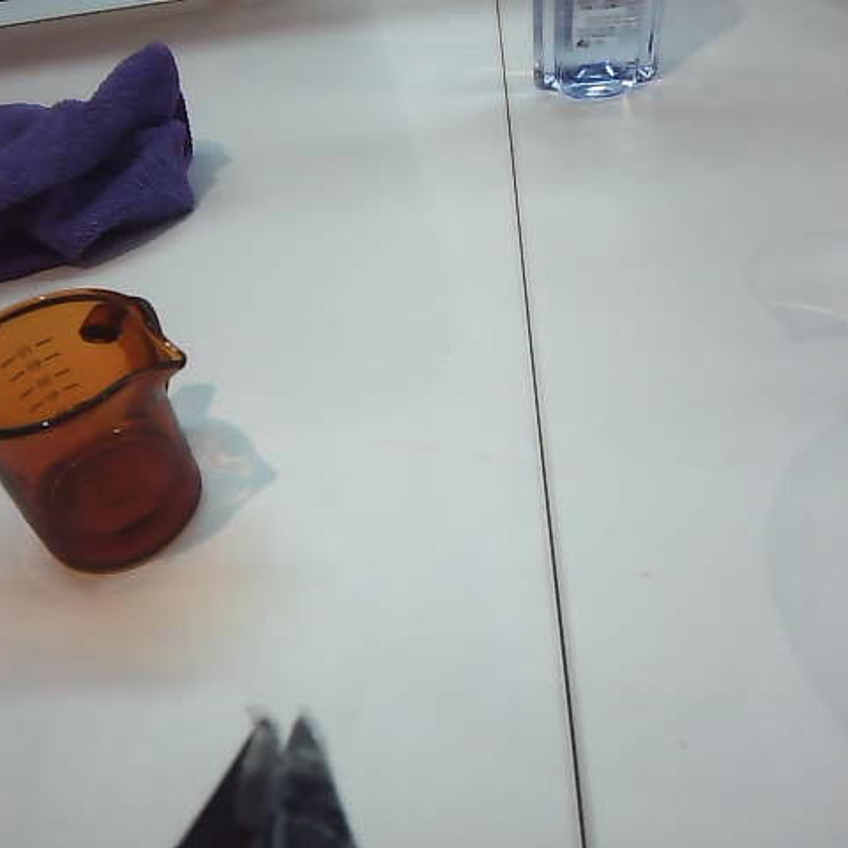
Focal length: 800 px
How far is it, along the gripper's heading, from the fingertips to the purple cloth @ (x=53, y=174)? 28.1 cm
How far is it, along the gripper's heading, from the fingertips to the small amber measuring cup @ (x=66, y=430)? 10.0 cm
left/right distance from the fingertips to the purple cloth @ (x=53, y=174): 12.7 cm left
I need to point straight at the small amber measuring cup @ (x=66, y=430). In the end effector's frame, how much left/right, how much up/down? 6.4 cm left, 2.1 cm down
